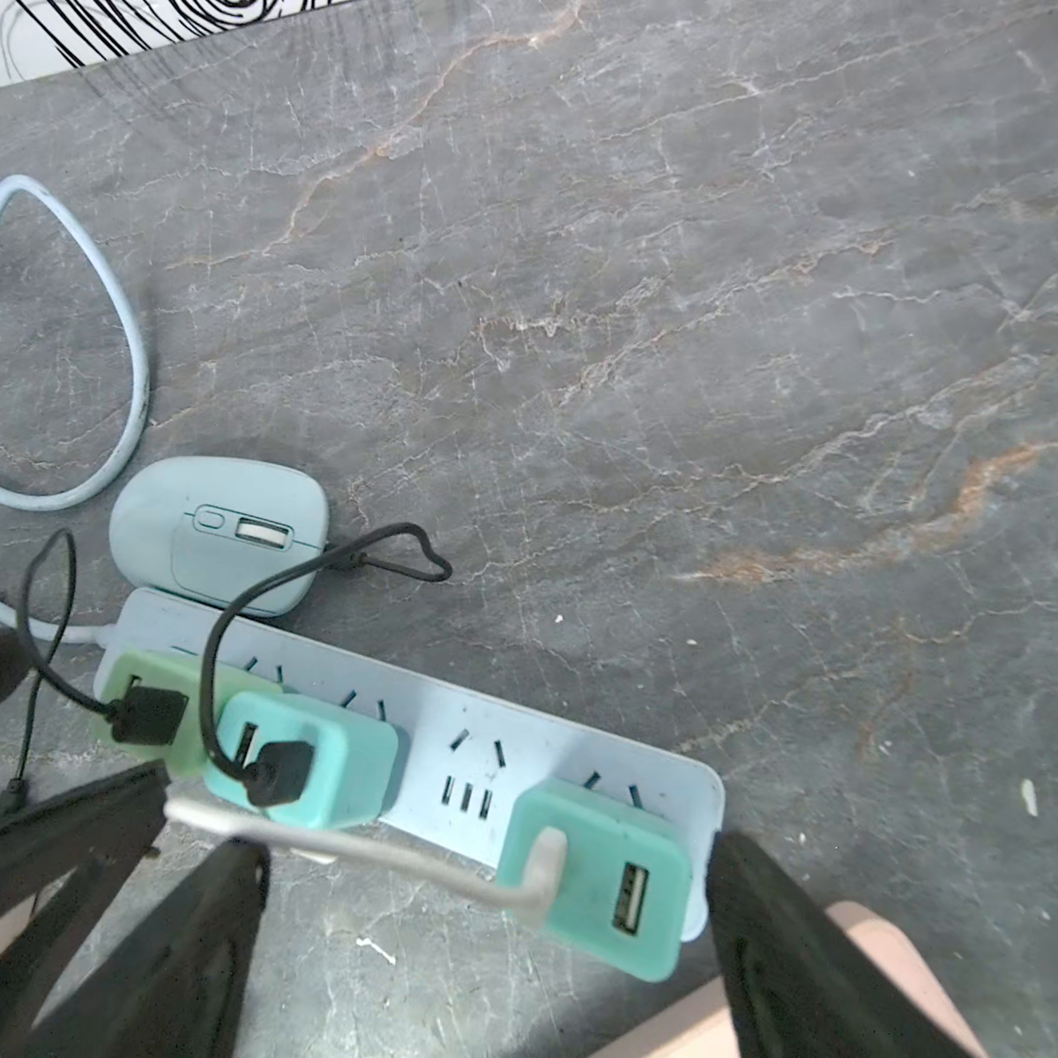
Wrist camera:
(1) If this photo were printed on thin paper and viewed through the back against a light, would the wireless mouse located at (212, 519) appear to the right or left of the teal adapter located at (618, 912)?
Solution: Right
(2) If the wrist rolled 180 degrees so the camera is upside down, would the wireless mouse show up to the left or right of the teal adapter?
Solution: Right
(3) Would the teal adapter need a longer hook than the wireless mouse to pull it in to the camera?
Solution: No
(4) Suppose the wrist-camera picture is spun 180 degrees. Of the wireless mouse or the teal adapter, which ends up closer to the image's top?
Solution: The teal adapter
